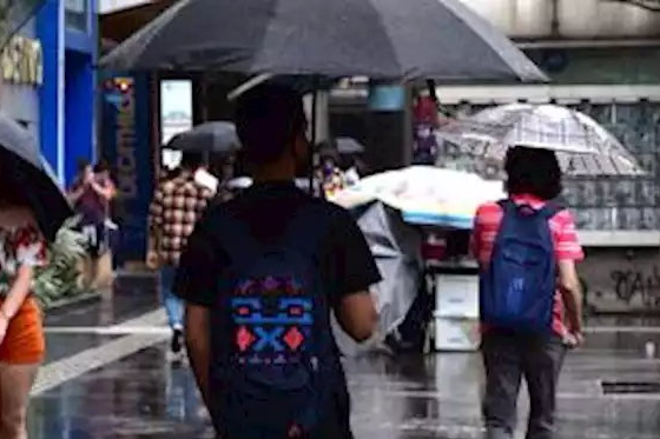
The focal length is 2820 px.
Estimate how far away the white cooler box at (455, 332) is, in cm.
2225.0
